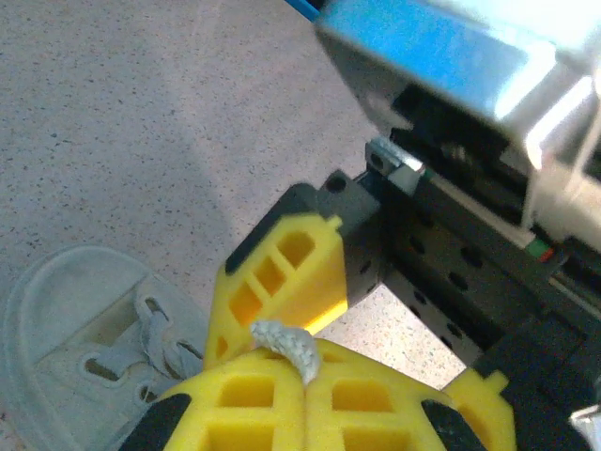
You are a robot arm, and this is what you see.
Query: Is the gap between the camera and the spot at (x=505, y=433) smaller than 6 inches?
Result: yes
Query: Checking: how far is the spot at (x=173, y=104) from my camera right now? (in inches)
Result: 14.4 inches
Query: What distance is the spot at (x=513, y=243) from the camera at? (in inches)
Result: 3.5 inches
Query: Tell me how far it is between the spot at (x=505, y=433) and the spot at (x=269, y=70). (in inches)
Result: 19.2 inches
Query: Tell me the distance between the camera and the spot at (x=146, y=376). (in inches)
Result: 6.7 inches
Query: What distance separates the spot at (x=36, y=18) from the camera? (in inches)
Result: 13.5 inches
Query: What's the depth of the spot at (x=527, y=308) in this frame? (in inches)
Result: 3.4 inches
